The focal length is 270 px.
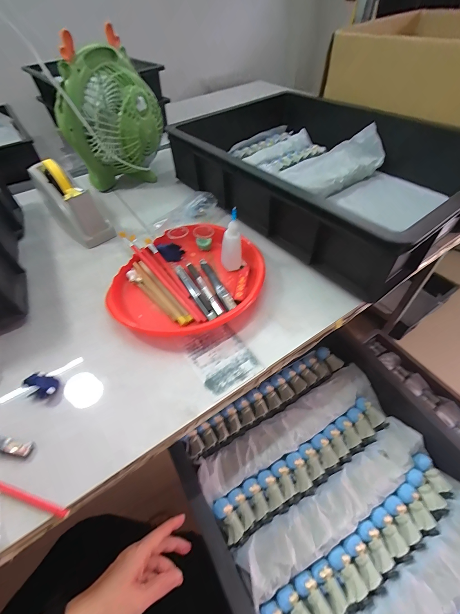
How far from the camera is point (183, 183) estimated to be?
714 mm

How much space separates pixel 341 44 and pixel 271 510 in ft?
3.123

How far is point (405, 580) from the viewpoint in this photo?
1.151ft

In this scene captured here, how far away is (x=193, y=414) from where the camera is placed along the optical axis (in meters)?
0.320

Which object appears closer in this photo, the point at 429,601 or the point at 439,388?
the point at 429,601

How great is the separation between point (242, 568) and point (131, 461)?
23.6cm

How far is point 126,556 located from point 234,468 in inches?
7.08

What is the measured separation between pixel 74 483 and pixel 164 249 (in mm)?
360

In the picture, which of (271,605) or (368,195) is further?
(368,195)

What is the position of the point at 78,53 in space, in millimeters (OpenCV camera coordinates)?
(-290, -485, 518)

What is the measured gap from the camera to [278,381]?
53.3cm

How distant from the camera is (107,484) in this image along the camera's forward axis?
288mm

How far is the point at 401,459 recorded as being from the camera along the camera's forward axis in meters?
0.435

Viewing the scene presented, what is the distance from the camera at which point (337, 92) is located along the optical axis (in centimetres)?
71.2

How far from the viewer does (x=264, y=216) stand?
492 millimetres

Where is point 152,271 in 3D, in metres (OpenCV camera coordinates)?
(-0.137, -0.063, 0.480)

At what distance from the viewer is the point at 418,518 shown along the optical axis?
38.9 cm

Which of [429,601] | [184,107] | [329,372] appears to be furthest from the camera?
[184,107]

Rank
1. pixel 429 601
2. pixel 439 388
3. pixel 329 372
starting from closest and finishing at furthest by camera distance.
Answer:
pixel 429 601 → pixel 329 372 → pixel 439 388

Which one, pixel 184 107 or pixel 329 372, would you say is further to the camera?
pixel 184 107

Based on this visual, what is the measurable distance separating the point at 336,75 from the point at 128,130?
0.533 m

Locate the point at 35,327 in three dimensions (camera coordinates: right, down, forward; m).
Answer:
(-0.307, 0.032, 0.426)

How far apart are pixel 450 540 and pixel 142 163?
35.35 inches
